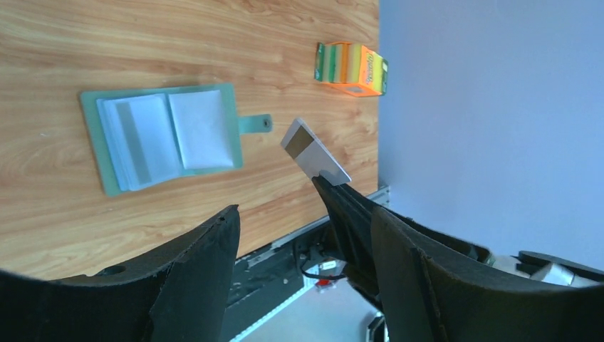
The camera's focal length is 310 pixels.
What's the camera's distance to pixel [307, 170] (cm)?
24.6cm.

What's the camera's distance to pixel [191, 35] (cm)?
36.7cm.

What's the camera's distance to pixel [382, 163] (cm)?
85.2cm.

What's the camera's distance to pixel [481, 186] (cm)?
71.0cm.

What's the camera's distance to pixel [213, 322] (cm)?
10.6cm.

